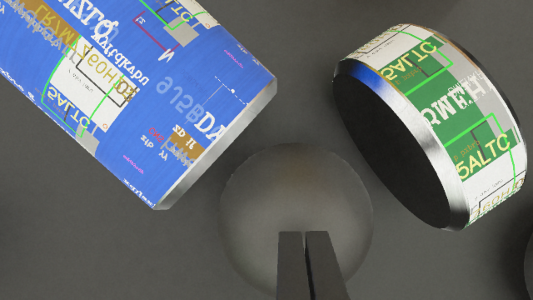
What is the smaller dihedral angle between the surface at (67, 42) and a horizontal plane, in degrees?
~15 deg.
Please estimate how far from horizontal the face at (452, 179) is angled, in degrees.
~46 deg.
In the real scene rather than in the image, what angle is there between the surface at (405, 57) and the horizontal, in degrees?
~45 deg.
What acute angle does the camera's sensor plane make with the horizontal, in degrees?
~6 deg.
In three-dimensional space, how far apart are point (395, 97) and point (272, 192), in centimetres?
~5.6 centimetres.
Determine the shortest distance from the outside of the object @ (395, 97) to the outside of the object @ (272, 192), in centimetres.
~1.4 centimetres.
